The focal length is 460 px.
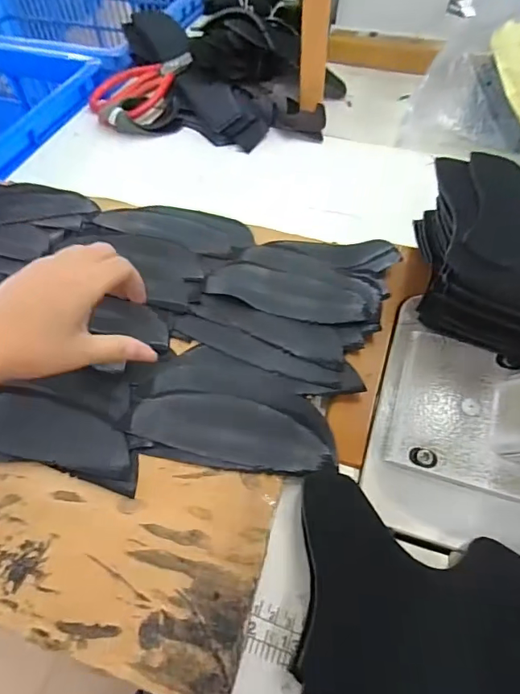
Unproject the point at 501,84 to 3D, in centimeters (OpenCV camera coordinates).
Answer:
(24.7, -26.7, 46.7)

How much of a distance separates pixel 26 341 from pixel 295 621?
0.228 metres

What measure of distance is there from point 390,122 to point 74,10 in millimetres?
958

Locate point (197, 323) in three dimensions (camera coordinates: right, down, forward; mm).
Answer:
(-51, -19, 373)

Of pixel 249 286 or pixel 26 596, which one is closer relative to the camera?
pixel 26 596

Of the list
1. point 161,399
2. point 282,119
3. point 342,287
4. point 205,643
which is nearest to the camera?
point 205,643

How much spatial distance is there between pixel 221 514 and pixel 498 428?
184mm

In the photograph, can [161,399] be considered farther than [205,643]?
Yes

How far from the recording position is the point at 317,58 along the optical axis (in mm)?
524

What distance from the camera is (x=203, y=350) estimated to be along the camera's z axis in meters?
0.359

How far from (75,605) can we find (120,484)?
7.1 cm

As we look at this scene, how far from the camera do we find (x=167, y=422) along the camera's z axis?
322 mm

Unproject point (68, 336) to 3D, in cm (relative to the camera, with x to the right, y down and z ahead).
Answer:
(-12.3, -0.6, 29.6)

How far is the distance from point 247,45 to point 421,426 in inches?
19.55

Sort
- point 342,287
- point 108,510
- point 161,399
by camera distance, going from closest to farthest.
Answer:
1. point 108,510
2. point 161,399
3. point 342,287

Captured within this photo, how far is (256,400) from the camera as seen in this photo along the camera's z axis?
1.079 feet

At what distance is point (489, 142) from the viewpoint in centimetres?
48.8

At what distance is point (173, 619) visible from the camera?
10.03 inches

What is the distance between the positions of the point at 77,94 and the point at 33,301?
458mm

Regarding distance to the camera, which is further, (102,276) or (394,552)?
(102,276)

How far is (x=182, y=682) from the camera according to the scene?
24.2 centimetres

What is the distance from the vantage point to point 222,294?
0.386m

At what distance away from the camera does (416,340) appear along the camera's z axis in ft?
1.089
